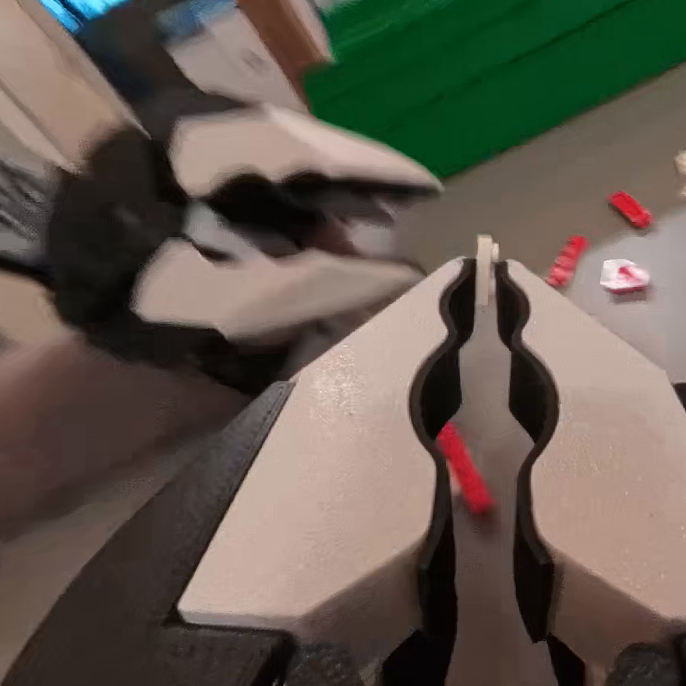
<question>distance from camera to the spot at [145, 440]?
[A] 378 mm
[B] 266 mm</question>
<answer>A</answer>
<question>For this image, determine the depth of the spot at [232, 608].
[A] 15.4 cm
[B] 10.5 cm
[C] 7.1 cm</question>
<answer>C</answer>
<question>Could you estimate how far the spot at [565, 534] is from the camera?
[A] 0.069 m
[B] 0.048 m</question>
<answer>A</answer>
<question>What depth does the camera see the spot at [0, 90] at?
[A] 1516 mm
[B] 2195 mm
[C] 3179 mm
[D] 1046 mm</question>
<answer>C</answer>
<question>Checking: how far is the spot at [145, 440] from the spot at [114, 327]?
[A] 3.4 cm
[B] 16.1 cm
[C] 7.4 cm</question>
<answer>B</answer>
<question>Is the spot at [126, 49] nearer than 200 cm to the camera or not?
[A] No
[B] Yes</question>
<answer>A</answer>
